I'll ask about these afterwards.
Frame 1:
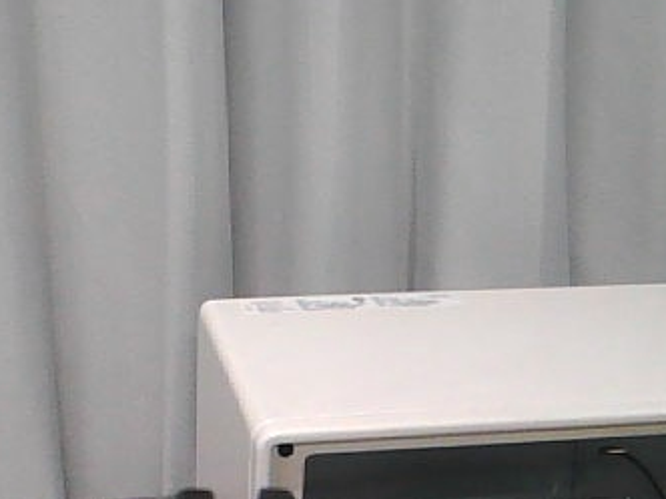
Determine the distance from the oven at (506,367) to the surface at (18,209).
Approx. 36.4 cm.
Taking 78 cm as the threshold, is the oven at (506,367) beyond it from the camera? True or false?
False.
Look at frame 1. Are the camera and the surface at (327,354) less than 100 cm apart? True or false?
True.
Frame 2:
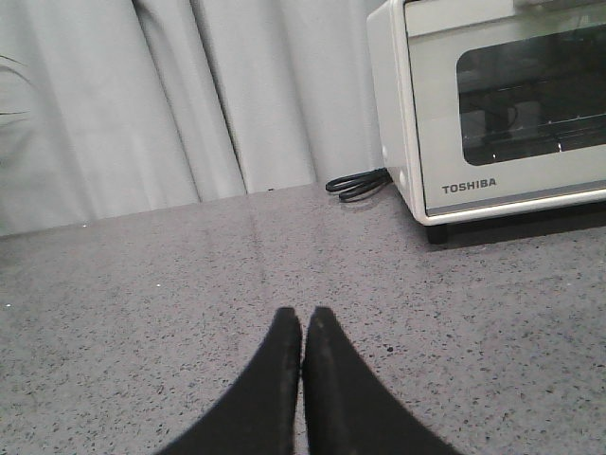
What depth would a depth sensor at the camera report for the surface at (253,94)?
Approx. 64.3 cm.
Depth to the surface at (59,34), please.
Approx. 64.2 cm.
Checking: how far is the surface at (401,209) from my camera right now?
Approx. 50.5 cm.
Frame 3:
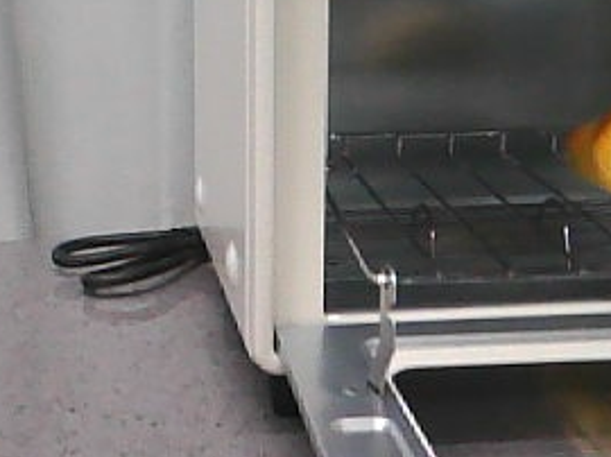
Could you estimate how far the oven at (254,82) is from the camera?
Approx. 36.9 cm.
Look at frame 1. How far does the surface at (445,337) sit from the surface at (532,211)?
Approx. 23.1 cm.
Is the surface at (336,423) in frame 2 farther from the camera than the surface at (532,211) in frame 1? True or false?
False.
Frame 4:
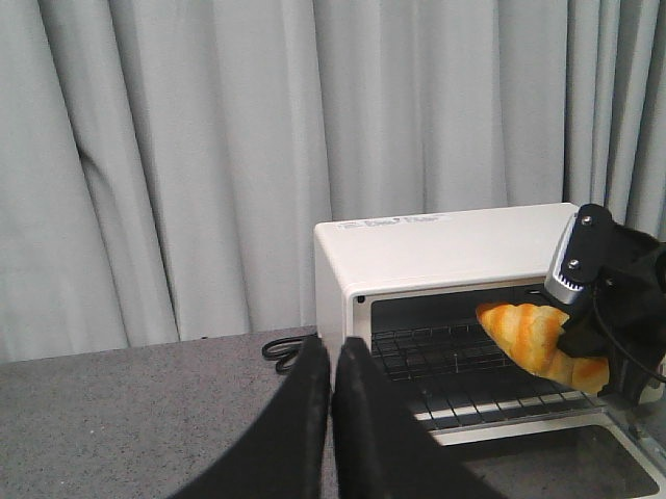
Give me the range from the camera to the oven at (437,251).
Approx. 54.1 cm.
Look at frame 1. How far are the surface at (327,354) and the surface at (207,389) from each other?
Approx. 8.7 cm.
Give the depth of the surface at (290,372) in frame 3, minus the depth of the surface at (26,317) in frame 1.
-35.6 cm.
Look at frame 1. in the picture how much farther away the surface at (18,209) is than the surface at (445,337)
Approx. 10.2 cm.
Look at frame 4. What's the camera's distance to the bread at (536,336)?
Approx. 45.6 cm.
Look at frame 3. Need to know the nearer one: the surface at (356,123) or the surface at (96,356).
The surface at (96,356).
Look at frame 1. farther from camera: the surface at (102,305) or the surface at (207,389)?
The surface at (102,305).
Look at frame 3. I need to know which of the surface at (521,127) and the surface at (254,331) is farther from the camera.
The surface at (521,127).
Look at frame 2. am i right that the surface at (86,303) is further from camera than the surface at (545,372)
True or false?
True.
